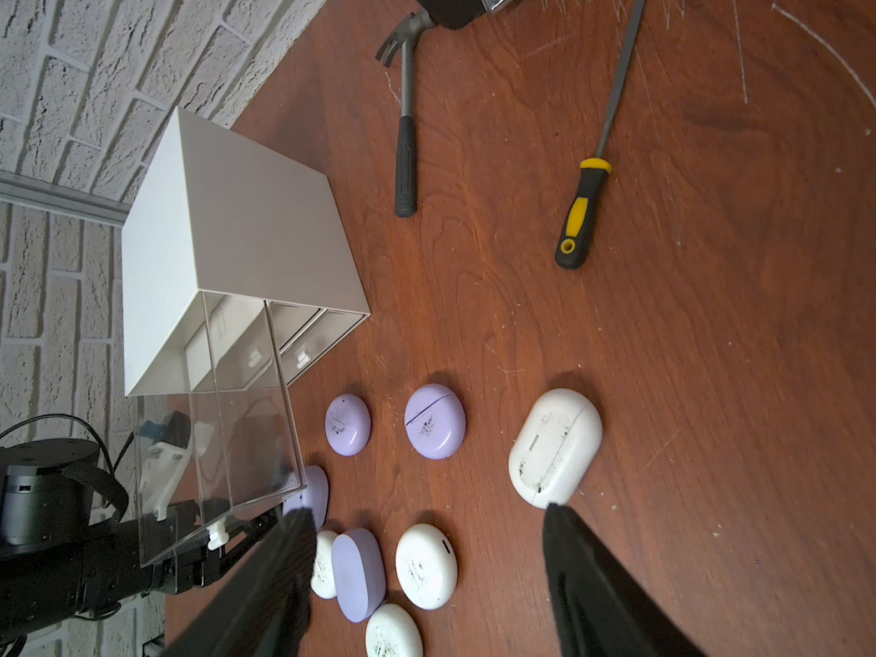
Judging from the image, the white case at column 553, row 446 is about 0.07 metres long.
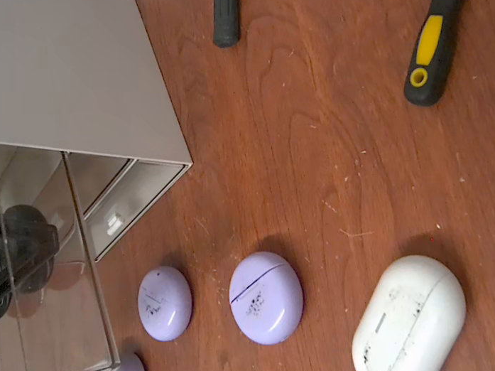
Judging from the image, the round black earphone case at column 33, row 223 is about 0.05 metres long.
